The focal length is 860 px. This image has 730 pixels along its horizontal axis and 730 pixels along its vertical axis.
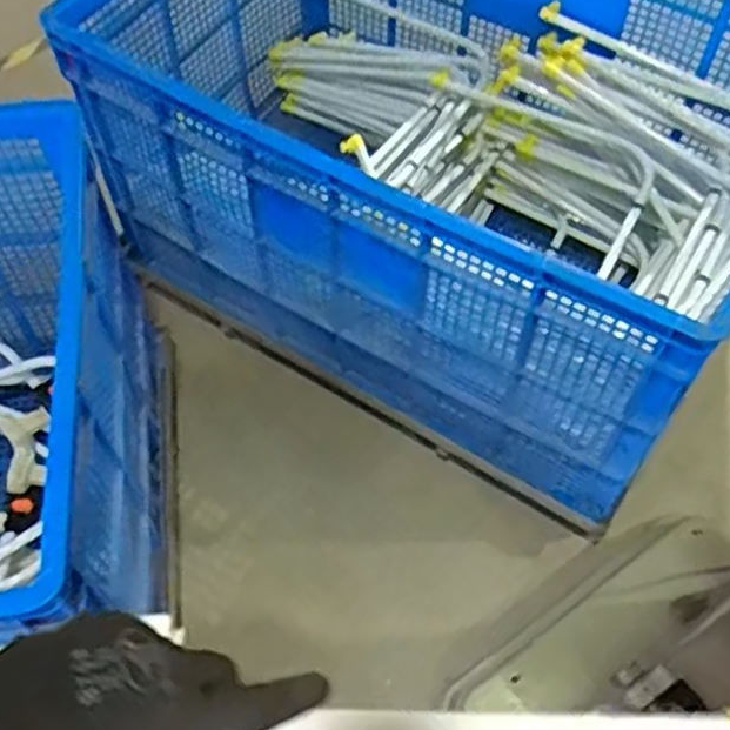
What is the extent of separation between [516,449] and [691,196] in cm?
51.4

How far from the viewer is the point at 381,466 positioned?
1.538 meters

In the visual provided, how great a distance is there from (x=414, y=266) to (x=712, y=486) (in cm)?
74.3

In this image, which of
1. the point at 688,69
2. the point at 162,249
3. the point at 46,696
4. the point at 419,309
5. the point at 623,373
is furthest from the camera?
the point at 162,249

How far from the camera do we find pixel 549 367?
3.850ft

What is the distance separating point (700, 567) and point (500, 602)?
0.327 metres

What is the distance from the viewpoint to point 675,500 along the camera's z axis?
1.525 metres

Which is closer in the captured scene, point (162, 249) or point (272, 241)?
point (272, 241)

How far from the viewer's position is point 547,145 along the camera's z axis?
1553 millimetres

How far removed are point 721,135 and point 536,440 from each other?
22.56 inches

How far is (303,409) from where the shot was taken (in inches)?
61.31

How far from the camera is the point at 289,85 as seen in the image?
1.816 metres

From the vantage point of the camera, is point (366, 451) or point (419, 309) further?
point (366, 451)

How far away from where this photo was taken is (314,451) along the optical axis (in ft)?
5.039

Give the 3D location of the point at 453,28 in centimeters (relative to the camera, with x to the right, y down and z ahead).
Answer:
(17.1, -64.9, 166.1)

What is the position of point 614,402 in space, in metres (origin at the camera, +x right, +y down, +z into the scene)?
(0.338, 0.051, 1.166)

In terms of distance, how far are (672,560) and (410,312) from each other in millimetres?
581

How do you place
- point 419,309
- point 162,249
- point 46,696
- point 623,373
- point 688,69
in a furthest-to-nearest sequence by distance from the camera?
point 162,249 → point 688,69 → point 419,309 → point 623,373 → point 46,696

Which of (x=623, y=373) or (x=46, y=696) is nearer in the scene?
(x=46, y=696)

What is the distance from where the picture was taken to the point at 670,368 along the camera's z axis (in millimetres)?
1024

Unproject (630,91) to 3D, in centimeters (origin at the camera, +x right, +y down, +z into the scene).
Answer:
(44.8, -46.1, 145.2)

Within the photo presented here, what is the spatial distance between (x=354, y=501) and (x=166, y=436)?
1.157 feet

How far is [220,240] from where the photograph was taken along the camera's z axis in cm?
143.3
